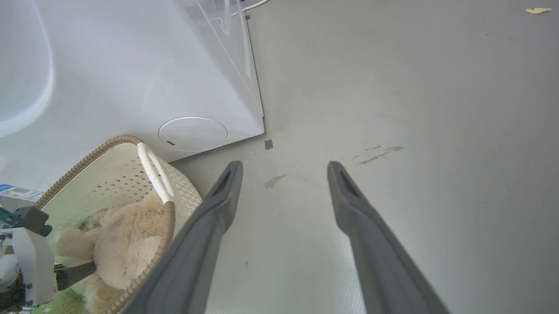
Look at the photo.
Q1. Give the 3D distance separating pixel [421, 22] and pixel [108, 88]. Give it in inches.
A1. Looks like 23.3 in.

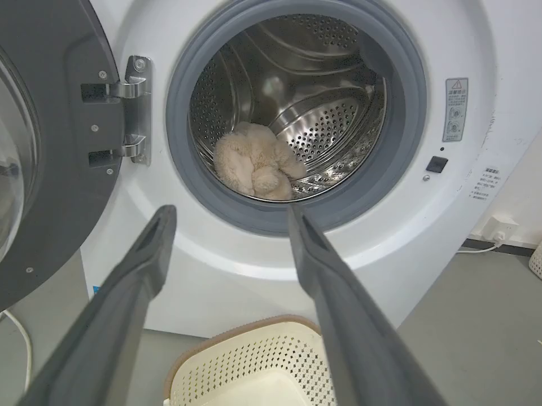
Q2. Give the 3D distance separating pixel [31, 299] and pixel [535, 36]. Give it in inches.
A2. Looks like 37.5 in.

